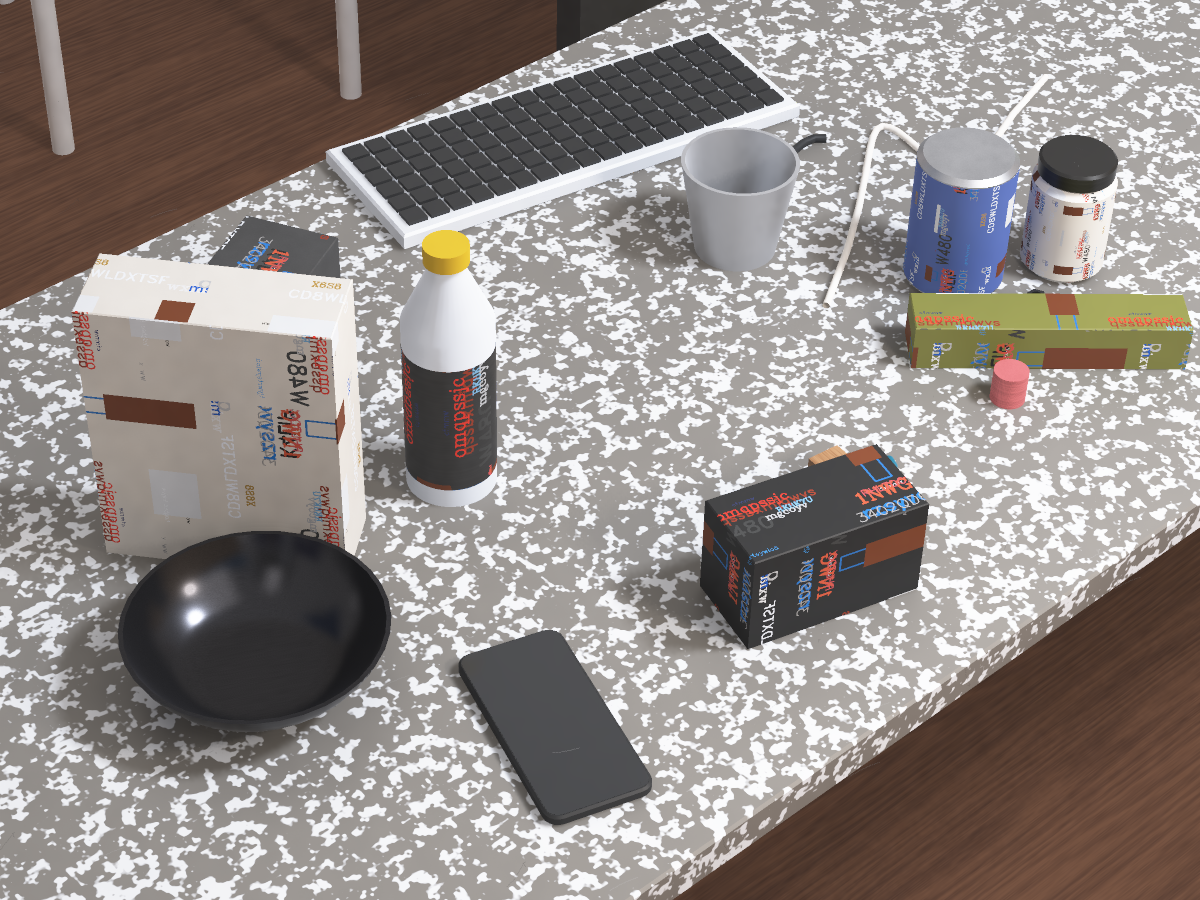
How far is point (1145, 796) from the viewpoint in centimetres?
250.5

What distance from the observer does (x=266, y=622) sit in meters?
1.635

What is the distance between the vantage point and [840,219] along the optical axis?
1.977m

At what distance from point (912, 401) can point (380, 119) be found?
5.441ft

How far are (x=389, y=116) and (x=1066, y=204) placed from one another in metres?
1.624

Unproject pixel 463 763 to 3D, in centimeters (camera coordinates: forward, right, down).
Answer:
(155.6, -8.2, 18.9)

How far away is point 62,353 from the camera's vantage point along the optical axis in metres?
1.839

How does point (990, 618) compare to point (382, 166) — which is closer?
point (990, 618)

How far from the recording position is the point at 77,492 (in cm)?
173.0

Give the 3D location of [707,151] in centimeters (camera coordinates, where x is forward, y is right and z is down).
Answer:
(192.8, 8.0, -22.3)

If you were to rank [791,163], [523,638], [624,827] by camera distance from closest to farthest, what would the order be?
[624,827], [523,638], [791,163]

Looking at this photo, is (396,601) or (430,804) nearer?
(430,804)

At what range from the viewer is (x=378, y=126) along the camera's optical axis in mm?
3335

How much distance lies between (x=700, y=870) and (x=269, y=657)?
0.999ft

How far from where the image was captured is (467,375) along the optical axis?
1654 mm

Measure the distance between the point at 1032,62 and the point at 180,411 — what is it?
2.890ft

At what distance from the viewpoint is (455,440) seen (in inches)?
66.42
